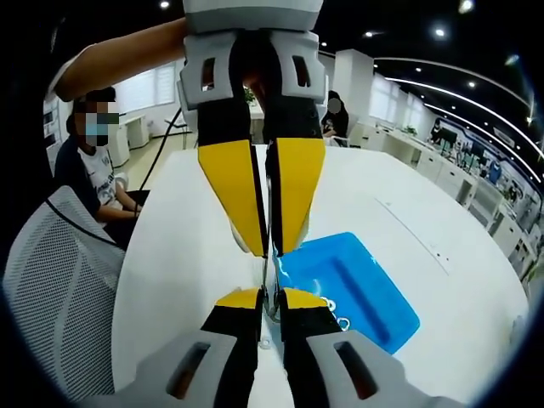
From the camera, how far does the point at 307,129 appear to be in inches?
2.68

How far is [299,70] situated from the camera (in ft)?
0.238

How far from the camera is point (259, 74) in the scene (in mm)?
90

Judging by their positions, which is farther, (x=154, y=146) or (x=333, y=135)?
(x=154, y=146)

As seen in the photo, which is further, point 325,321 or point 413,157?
point 413,157

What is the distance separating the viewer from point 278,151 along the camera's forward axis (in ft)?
0.217

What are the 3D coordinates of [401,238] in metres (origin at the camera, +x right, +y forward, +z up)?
(0.269, 0.308, -0.064)

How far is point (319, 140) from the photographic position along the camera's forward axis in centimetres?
6.8

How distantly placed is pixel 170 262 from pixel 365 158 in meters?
0.831

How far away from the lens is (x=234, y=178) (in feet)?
0.210

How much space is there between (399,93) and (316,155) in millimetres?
6361

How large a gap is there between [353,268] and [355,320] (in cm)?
7.6

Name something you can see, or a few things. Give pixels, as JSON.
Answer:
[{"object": "thin tweezers", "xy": [269, 280]}]

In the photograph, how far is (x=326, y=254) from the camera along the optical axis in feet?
0.798

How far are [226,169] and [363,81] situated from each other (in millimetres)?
4787

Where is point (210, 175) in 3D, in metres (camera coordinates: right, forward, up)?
(-0.023, 0.063, 0.012)

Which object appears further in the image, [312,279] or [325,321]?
[312,279]

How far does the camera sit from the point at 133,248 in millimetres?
228
